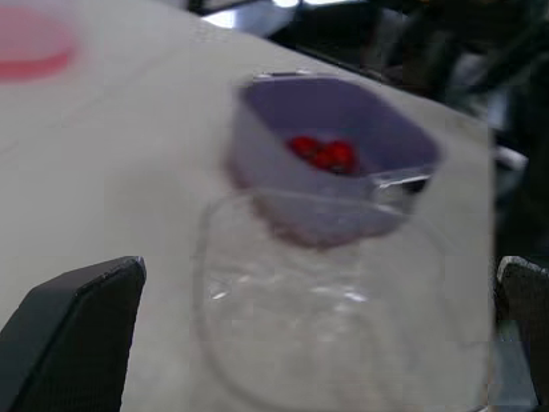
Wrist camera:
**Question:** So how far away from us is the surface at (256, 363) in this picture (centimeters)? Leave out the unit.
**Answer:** 30.3

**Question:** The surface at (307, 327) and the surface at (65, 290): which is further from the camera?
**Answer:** surface at (307, 327)

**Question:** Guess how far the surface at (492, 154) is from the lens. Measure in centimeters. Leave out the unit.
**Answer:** 65.4

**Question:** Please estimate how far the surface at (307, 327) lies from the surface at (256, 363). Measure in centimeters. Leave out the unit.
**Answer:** 4.9

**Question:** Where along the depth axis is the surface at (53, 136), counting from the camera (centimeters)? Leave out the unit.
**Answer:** 43.6

